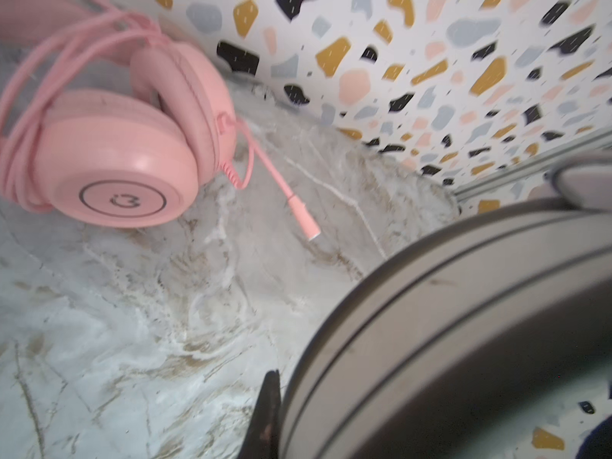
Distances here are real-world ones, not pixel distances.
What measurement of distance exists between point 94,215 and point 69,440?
14.6 cm

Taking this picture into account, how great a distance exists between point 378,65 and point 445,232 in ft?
1.298

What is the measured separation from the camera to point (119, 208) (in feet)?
0.596

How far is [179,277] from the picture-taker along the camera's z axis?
0.232m

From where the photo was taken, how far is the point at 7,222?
172 mm

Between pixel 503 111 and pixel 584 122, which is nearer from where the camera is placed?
pixel 503 111

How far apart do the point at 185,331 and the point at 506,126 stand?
2.102 ft

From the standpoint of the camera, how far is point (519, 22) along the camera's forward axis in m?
0.353

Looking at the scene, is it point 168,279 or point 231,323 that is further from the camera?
point 231,323

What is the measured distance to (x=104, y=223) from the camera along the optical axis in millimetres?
193

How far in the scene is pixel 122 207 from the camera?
18.3 cm

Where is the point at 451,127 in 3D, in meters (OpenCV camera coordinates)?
(0.279, -0.181, 0.523)

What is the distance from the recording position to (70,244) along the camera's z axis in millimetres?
190

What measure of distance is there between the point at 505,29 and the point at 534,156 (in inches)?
15.28

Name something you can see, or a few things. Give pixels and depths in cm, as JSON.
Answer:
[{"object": "pink headset", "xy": [119, 159], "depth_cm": 14.8}]

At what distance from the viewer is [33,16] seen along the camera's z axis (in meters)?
0.217

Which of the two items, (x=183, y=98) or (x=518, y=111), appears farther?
(x=518, y=111)

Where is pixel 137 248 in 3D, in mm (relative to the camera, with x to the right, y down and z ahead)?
(-149, 16, 218)
